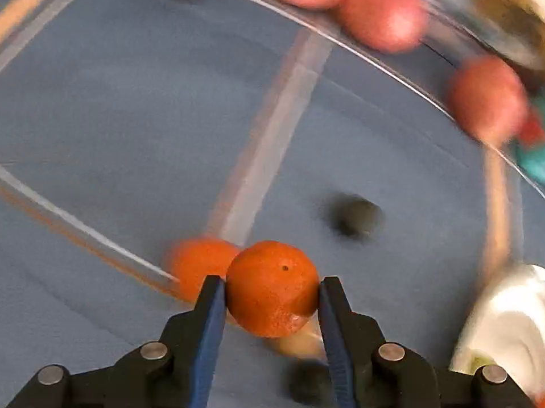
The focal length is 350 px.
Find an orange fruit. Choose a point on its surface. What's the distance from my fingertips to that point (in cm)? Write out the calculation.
Where the fingertips would meet: pixel (266, 282), depth ≈ 13.1 cm
Orange fruit: pixel (272, 281), depth ≈ 11.7 cm
Ahead = object depth − fingertip depth = 11.7 − 13.1 = -1.4 cm
Right of the fingertips ≈ 0.2 cm
Down from the fingertips ≈ -0.4 cm
Straight-line distance = √(ahead² + right² + down²) = √((-1.4)² + 0.2² + (-0.4)²) = 1.5 cm
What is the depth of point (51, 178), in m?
0.169
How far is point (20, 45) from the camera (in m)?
0.186
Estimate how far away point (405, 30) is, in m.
0.253
